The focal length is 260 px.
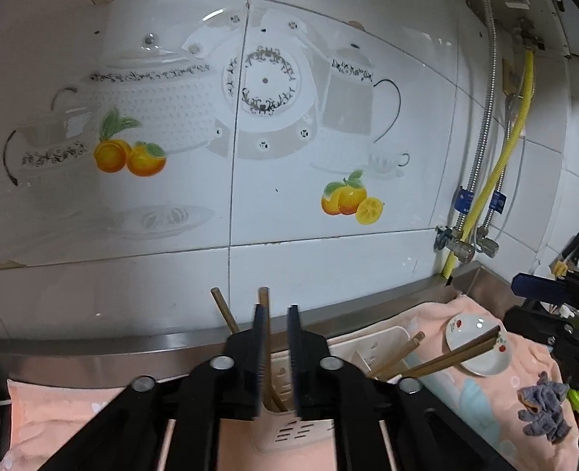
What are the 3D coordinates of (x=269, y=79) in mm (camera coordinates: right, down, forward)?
(-16, -139, 200)

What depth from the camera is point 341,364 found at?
0.07 metres

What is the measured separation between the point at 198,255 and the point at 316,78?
21.0 cm

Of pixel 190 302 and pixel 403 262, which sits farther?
pixel 403 262

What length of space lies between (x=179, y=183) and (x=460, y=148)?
0.43 meters

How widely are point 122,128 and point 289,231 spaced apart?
0.20 m

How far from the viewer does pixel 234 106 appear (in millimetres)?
199

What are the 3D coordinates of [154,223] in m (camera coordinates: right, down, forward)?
(-0.123, -0.012, 0.212)

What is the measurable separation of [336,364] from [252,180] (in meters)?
0.19

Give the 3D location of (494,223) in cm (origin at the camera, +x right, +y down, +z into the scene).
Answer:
(53.5, -3.8, 51.3)

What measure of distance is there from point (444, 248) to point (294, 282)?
33.8cm

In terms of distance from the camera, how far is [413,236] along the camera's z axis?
1.260 ft

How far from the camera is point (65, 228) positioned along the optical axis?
17.1 centimetres

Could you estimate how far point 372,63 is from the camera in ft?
0.75

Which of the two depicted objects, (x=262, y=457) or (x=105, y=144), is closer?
(x=105, y=144)

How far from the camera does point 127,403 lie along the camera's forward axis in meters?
0.05

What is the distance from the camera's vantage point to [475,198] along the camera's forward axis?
410mm

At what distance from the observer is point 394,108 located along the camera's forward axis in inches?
10.48

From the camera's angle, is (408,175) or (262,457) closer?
(262,457)

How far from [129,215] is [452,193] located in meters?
0.47

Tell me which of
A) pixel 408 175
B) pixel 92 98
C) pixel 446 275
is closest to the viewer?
pixel 92 98

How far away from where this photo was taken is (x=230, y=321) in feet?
0.67

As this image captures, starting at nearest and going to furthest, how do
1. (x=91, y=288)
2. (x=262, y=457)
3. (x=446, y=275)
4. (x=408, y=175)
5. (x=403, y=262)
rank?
(x=91, y=288)
(x=262, y=457)
(x=408, y=175)
(x=403, y=262)
(x=446, y=275)
